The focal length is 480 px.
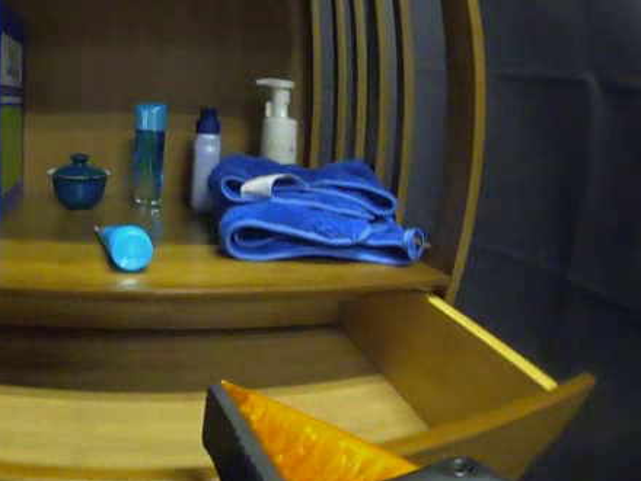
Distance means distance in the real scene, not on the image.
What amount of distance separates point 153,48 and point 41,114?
0.612 feet

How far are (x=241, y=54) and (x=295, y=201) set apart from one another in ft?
1.13

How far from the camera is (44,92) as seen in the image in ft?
1.71

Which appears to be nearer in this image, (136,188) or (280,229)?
(280,229)

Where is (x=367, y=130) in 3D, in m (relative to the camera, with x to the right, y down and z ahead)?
(0.060, -0.135, 0.529)

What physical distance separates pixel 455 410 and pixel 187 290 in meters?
0.23

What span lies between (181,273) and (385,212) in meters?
0.20

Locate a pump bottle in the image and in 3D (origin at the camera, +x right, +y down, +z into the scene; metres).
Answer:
(277, 121), at (-0.046, -0.162, 0.563)

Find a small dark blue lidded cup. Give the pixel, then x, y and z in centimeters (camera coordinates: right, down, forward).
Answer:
(79, 181), at (-26.2, -7.5, 47.2)

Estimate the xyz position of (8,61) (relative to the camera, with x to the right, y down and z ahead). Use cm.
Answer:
(-32.6, -23.2, 40.7)

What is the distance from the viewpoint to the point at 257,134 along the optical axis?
653 mm

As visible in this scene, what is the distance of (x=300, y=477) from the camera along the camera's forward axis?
0.10 m

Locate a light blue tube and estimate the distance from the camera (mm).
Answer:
(126, 247), 330 mm

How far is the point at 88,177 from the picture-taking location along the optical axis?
474mm

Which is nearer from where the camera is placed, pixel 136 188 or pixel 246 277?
pixel 246 277

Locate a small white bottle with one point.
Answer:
(204, 159)

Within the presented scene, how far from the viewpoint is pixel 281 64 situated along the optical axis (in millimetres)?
643

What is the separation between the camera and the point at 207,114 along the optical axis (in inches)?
20.76

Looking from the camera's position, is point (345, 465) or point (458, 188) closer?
point (345, 465)

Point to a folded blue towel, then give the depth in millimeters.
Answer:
(308, 220), 393 millimeters

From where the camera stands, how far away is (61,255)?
13.26 inches

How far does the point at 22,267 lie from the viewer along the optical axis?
0.974 feet

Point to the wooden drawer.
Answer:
(111, 420)
